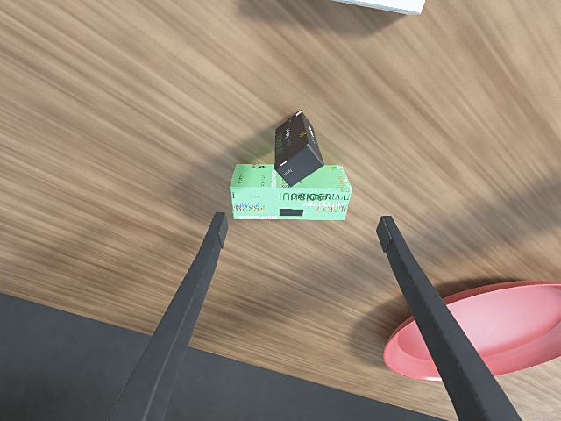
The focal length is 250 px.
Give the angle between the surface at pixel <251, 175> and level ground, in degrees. around 90 deg
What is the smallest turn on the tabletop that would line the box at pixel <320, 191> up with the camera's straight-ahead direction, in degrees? around 88 deg
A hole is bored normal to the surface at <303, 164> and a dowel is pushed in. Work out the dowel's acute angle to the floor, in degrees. around 90 deg
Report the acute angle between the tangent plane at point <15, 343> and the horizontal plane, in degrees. around 90 deg
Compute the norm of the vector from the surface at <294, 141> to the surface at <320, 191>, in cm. around 4.6cm
